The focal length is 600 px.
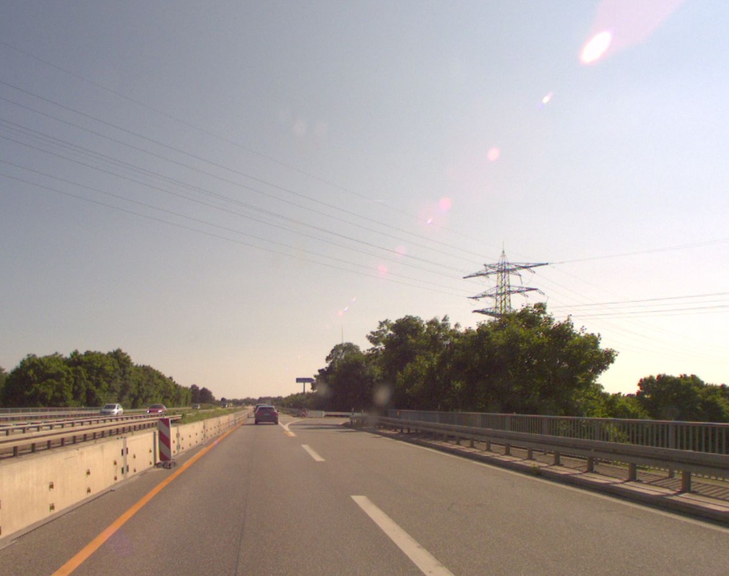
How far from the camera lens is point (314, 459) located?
1551 centimetres

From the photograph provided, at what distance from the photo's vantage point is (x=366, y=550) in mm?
5807

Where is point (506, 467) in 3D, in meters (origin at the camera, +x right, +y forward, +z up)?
(3.11, 13.68, -3.97)

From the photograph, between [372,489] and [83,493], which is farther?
[372,489]

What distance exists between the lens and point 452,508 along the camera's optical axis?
8454 mm

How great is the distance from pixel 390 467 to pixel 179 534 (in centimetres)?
798

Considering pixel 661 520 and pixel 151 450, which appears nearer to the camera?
pixel 661 520

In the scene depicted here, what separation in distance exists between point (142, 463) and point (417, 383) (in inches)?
1127

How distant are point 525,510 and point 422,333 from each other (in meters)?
35.5

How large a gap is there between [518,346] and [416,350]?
37.6ft

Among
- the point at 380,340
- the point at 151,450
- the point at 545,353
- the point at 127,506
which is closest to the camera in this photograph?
the point at 127,506

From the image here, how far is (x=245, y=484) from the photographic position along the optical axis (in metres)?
10.5

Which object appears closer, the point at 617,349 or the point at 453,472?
the point at 453,472

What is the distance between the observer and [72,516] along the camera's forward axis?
23.7 feet

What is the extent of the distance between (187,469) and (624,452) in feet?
29.4

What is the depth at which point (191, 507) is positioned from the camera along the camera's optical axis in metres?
8.10

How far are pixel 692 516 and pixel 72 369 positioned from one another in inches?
3018

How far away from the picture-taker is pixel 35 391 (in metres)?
66.4

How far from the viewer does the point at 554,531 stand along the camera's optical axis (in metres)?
7.02

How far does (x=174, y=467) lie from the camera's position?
43.4 ft

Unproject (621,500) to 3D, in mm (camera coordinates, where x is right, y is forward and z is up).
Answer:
(3716, 9202, -3107)

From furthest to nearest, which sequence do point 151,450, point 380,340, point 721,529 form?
1. point 380,340
2. point 151,450
3. point 721,529

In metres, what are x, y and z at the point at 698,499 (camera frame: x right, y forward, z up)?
(4.60, 8.95, -2.95)
